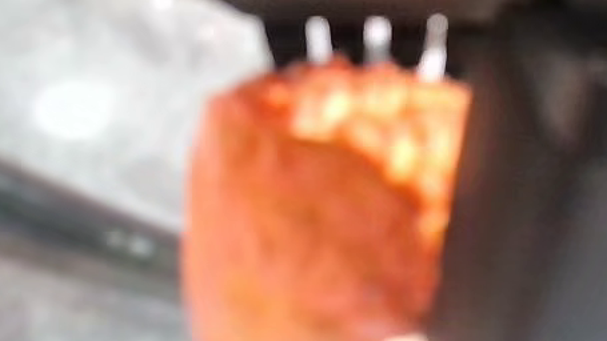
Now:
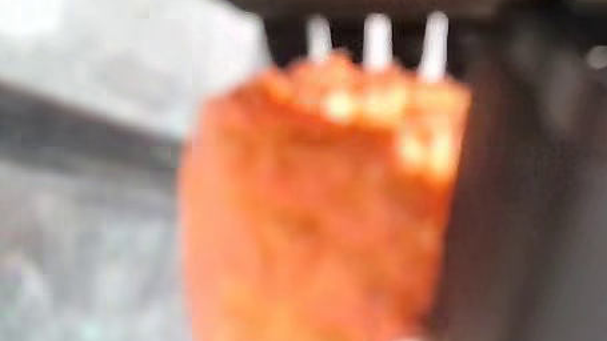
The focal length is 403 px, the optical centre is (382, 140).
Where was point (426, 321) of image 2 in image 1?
on the gripper
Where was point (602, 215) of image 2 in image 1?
on the gripper
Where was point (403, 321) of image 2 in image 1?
moved
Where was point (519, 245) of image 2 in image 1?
on the gripper
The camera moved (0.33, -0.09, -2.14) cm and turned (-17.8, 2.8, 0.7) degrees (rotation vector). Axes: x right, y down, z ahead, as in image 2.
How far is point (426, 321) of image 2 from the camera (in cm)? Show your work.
In image 1: it moves with the camera, so can't triangulate
Depth by eye ~ 8.4 cm
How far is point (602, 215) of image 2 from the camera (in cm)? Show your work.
In image 1: it moves with the camera, so can't triangulate
Depth by eye ~ 5.3 cm
